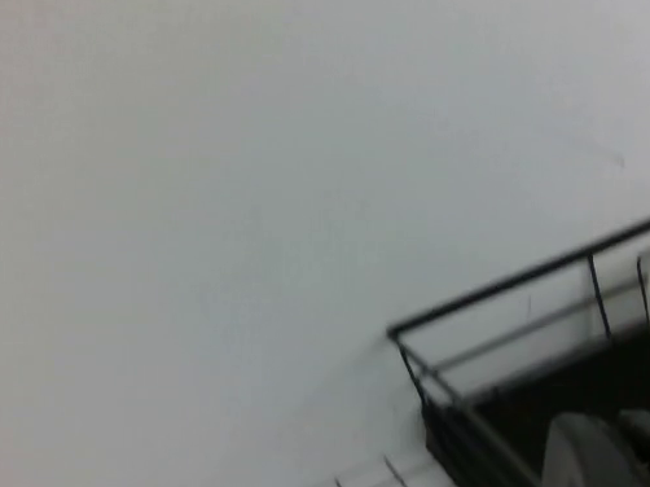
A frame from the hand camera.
the spot at pixel (190, 144) distance to camera:
60 centimeters
camera range to the spot at pixel (354, 80):
63 centimeters
the spot at pixel (139, 65) camera distance:
57 centimeters
nearest pick (the spot at pixel (35, 101), the spot at pixel (512, 113)):
the spot at pixel (35, 101)
viewer distance to the spot at pixel (127, 104):
58 centimeters
